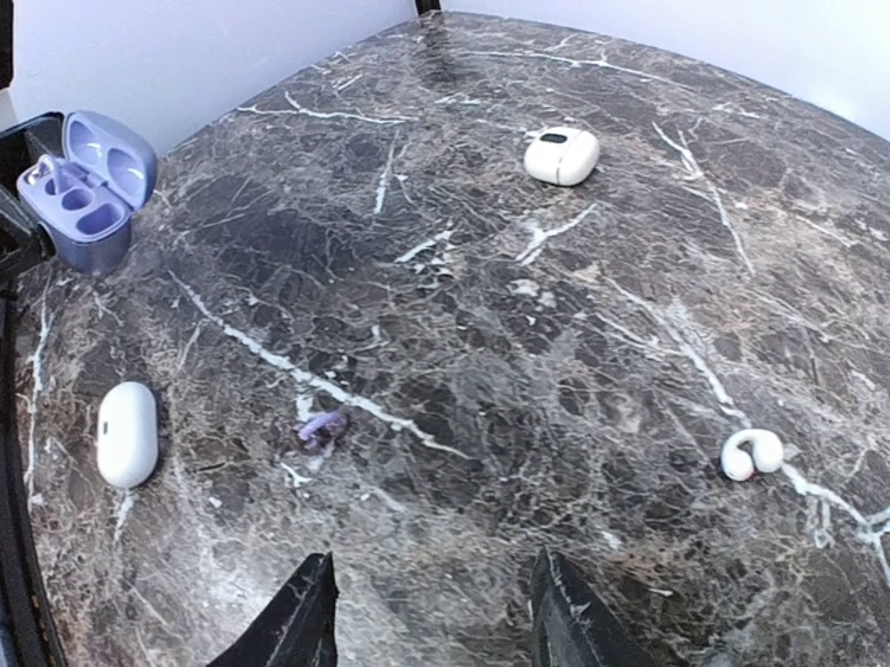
<question>To tow the tiny white earbud at pixel 768,452 closer to the centre of the photo, which side of it should the rope be tied to, left or right?</question>
<answer>left</answer>
<question>Hit the smooth white oval case at pixel 128,450 sideways toward the nearest side edge of the frame. Which way is that, right or left?</question>
<answer>left</answer>
